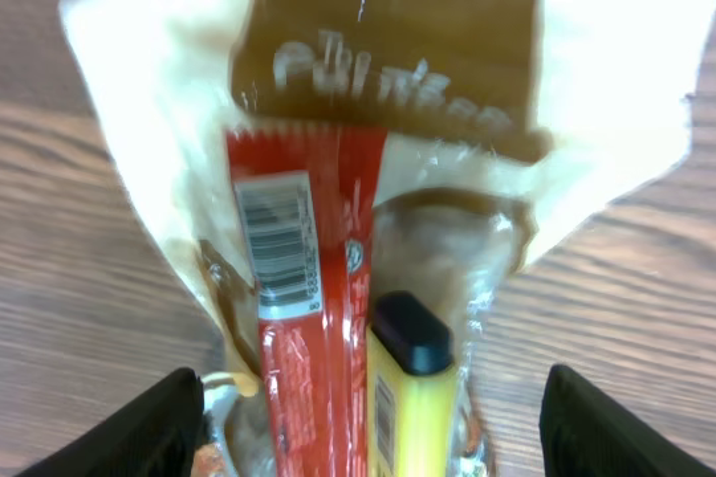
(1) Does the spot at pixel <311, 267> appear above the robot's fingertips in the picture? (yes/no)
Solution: Yes
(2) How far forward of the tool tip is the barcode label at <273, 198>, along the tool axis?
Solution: About 0.018m
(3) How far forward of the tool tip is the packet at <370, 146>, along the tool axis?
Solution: About 0.026m
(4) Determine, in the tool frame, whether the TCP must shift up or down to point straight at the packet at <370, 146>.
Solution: Up
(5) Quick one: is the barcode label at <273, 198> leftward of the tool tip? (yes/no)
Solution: Yes
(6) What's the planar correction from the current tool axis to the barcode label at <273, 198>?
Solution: 0.018m left, then 0.039m up
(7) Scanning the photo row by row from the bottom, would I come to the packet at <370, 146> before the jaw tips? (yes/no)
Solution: No
